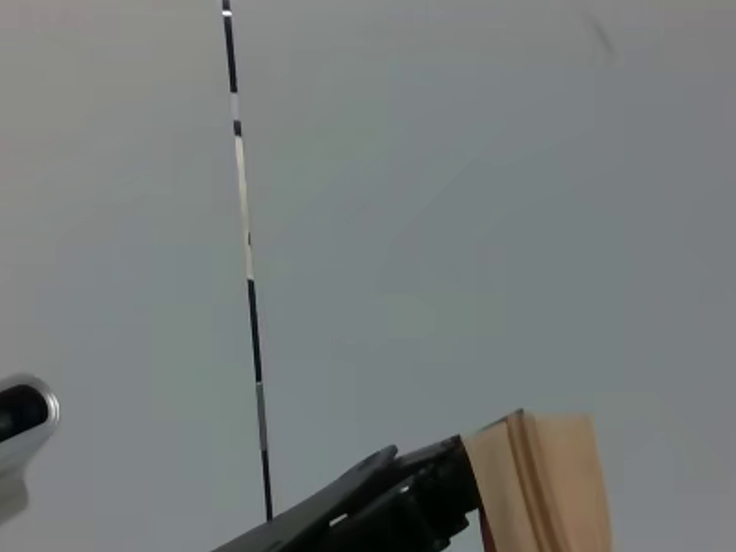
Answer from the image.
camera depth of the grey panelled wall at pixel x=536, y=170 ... 27.6 inches
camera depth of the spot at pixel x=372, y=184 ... 27.4 inches
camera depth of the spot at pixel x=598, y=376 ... 28.3 inches
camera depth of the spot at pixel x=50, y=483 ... 27.9 inches
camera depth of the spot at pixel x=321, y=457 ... 28.2 inches
